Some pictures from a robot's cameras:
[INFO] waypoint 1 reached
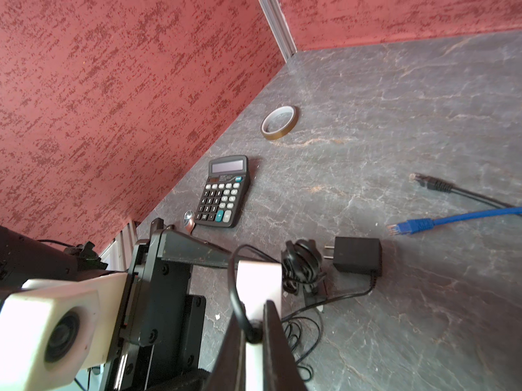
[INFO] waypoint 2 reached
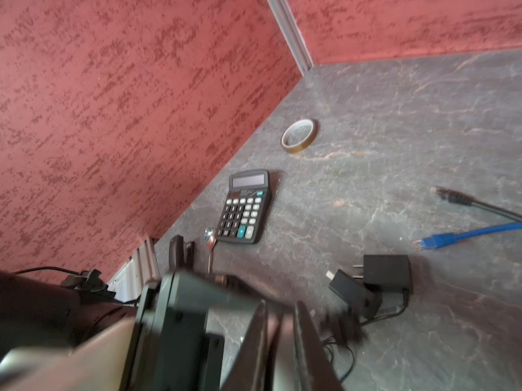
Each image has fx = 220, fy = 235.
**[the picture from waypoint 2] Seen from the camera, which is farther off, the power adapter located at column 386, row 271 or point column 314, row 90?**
Point column 314, row 90

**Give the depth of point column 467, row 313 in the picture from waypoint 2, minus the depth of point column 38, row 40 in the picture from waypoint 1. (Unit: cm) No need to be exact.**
-22cm

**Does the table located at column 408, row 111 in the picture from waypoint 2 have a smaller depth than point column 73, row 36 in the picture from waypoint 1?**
Yes

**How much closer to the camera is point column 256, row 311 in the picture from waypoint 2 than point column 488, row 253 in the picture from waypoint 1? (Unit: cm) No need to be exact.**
14cm

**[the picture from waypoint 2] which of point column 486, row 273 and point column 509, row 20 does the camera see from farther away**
Point column 509, row 20

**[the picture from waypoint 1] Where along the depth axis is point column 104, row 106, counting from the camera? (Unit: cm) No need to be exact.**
53cm

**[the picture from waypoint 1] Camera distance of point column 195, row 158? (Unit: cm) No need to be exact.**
71cm

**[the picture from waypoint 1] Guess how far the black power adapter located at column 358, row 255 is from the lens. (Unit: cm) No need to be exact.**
26cm

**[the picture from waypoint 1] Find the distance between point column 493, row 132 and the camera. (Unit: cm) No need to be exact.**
28cm

